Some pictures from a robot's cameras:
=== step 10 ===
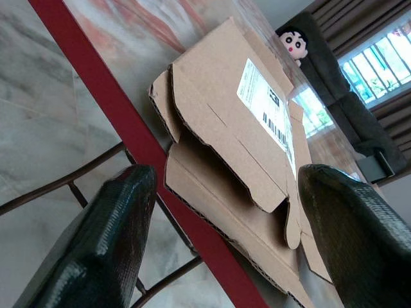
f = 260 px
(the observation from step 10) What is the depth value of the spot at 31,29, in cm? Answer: Maybe 104.3 cm.
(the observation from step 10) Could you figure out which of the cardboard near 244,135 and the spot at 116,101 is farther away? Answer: I'd go with the cardboard near 244,135.
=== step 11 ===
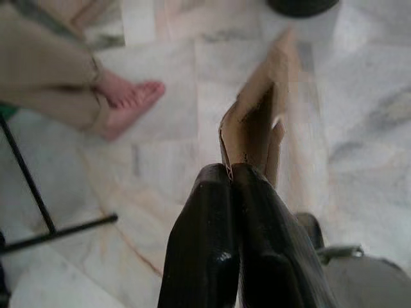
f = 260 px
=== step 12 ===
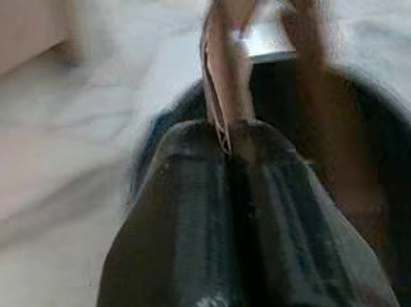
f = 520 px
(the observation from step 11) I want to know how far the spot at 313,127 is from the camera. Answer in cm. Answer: Approximately 67.7 cm.
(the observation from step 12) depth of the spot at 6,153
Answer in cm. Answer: Close to 77.4 cm.
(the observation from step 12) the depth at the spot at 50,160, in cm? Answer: Maybe 77.6 cm.
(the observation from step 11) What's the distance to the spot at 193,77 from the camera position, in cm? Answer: Depth: 78.3 cm.
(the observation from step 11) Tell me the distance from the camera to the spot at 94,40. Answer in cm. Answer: 88.4 cm or so.
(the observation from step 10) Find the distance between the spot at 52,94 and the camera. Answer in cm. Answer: Estimated at 96.2 cm.
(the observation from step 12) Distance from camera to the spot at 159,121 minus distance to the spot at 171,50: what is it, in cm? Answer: Looks like -32.1 cm.
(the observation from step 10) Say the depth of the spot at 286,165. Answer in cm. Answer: 19.4 cm or so.
